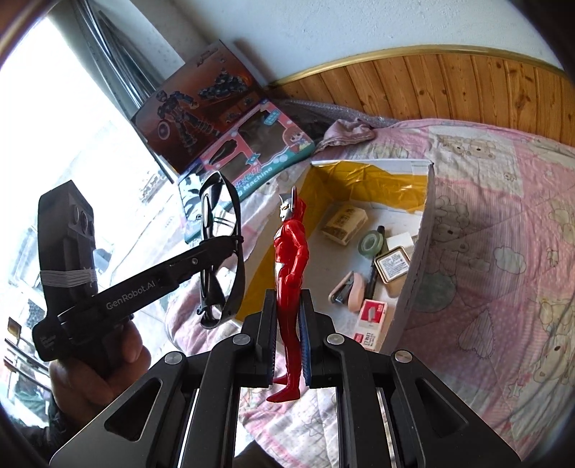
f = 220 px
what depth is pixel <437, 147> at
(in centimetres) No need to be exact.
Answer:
About 41 centimetres from the camera.
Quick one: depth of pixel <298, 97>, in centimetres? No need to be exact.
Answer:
Depth: 68 centimetres.
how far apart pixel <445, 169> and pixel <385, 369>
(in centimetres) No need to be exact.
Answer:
Best guess: 47 centimetres.
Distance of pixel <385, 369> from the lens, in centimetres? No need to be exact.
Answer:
About 7 centimetres.
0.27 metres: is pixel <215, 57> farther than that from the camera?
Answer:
Yes.
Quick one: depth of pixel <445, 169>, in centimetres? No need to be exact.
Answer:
I'd say 36 centimetres.
